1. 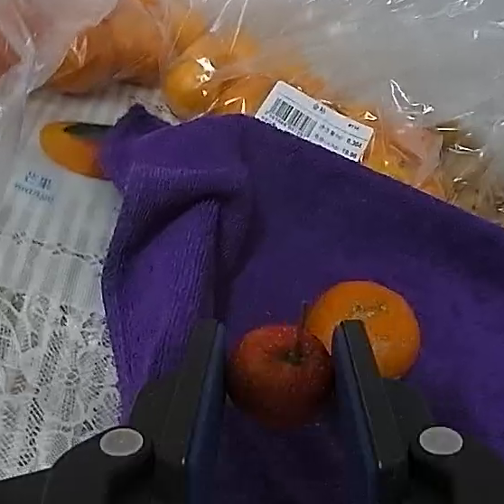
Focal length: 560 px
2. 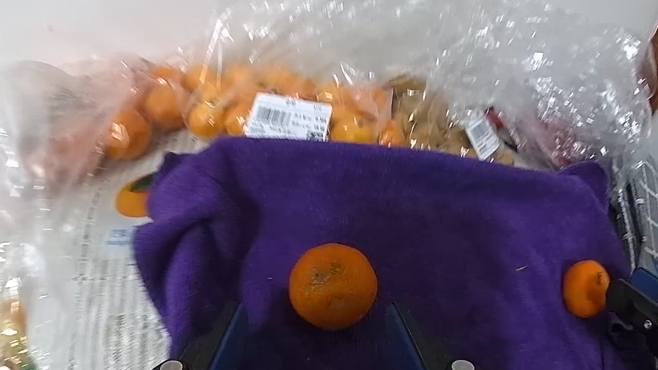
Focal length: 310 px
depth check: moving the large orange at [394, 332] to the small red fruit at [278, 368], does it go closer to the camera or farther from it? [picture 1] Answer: closer
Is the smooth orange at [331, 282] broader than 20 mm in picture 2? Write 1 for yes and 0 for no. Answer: 1
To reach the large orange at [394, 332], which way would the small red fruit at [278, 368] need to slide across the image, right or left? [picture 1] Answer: right
